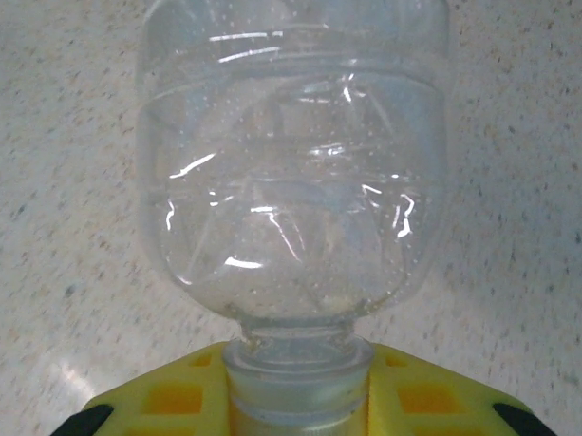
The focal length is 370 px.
(1) Judging by depth only, is pixel column 473, row 303 nearer to the viewer than pixel column 42, row 131?
Solution: yep
(2) If I drew a straight line from pixel column 100, row 20 to pixel column 175, row 77, how long would it be, in inches? Answer in a sentence.
Solution: The distance is about 2.9 inches.
(3) What's the range from the camera to pixel column 110, row 135, in inches? Answer in a sentence.
Solution: It's about 9.5 inches away.
